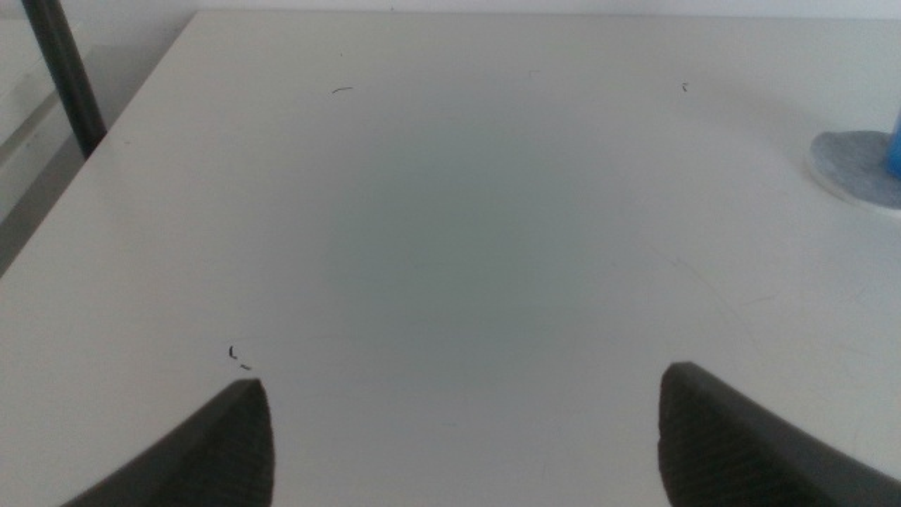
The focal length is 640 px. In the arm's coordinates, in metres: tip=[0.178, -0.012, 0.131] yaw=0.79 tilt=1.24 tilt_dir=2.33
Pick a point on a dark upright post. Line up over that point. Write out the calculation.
Dark upright post: pixel (61, 71)
Going straight down, the gripper lands: below the picture
Gap right in the picture ~ -0.221 m
Gap up in the picture ~ 0.283 m
Picture right, in the arm's axes = (cos(yaw), sin(yaw)) = (cos(0.79), sin(0.79)) = (0.704, 0.710)
Picture up, in the arm's axes = (-sin(yaw), cos(yaw)) = (-0.710, 0.704)
Move = gap right * picture right + gap up * picture up = -0.221 * (0.704, 0.710) + 0.283 * (-0.710, 0.704) = (-0.357, 0.042) m
New position = tip + move = (0.178, -0.012) + (-0.357, 0.042) = (-0.179, 0.030) m
Length of the move = sqrt((-0.357)**2 + 0.042**2) = 0.359 m
Already lined up (within 0.02 m)? 0.359 >= 0.02, so no
